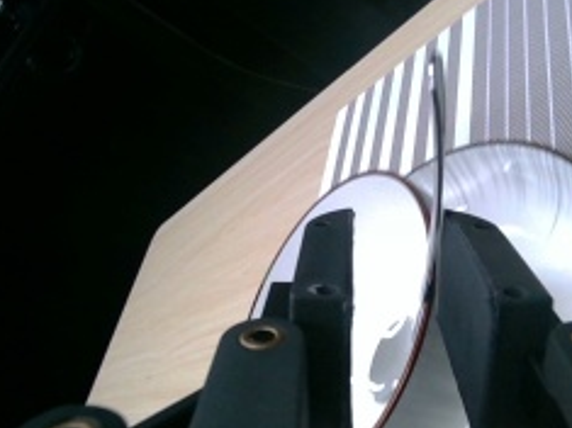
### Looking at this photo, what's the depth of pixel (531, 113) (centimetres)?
Roughly 25 cm

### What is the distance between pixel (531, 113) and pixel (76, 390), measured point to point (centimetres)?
Roughly 128 cm

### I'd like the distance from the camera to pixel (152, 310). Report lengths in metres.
Roughly 0.67 m

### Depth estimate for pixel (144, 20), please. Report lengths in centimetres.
Roughly 155 cm

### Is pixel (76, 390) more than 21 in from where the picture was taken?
Yes

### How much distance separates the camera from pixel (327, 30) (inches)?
Roughly 64 in

